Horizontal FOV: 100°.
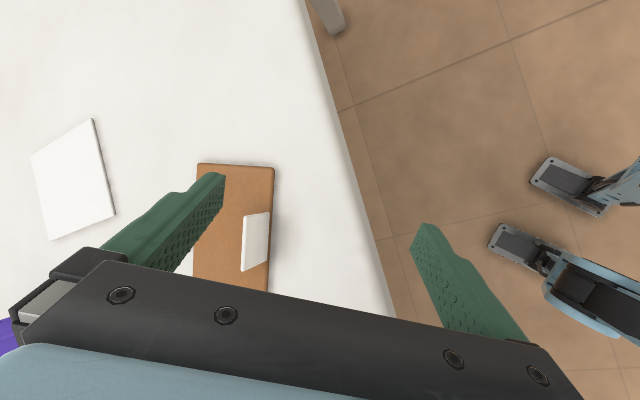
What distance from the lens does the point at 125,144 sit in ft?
1.165

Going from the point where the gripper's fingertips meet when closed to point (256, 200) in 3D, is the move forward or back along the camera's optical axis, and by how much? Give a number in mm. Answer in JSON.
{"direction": "forward", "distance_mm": 126}

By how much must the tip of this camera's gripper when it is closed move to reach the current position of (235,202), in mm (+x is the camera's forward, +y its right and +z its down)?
(135, -92, -5)

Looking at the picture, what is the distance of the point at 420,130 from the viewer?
3.014ft

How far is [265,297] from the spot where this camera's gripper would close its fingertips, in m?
0.093

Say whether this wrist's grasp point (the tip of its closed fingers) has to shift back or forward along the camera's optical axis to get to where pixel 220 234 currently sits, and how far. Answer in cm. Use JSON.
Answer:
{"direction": "forward", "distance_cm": 14.4}

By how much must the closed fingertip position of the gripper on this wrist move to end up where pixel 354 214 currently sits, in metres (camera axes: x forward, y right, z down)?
(0.102, 0.031, 0.006)

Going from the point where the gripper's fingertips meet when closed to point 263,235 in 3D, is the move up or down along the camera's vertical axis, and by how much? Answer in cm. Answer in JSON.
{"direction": "down", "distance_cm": 2.6}

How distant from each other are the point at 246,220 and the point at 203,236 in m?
0.101

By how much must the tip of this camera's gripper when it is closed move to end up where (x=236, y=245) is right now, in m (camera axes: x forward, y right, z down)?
(0.137, -0.091, 0.041)

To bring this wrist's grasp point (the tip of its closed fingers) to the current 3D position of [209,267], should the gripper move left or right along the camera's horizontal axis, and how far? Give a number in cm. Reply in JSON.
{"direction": "left", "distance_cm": 12.6}

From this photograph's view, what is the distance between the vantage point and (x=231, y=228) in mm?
291

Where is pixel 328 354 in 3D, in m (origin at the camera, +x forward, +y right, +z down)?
(0.054, 0.002, 0.031)

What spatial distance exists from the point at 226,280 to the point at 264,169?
130 mm

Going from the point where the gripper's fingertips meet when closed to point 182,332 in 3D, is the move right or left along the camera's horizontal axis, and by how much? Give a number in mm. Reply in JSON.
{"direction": "left", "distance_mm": 27}

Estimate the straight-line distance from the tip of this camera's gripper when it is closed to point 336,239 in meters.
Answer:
0.111

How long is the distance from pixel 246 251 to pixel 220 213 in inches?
3.07

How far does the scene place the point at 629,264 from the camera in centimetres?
74.6

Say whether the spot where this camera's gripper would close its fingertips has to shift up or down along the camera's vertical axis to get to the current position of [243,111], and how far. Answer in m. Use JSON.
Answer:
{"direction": "up", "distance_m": 0.102}

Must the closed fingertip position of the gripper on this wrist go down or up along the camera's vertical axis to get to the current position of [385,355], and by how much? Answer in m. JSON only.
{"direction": "down", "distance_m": 0.024}
